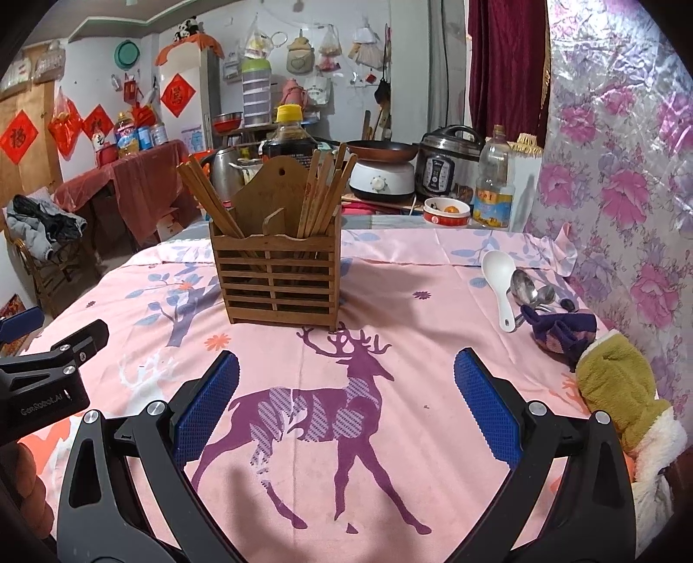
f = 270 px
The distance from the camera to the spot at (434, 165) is 774 millimetres.
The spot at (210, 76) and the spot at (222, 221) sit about 2535 millimetres from each other.
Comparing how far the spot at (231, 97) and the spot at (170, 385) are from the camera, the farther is the spot at (231, 97).
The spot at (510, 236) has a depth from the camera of 525 millimetres.
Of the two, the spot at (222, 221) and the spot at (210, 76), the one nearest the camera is the spot at (222, 221).
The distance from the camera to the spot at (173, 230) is 1792 millimetres.
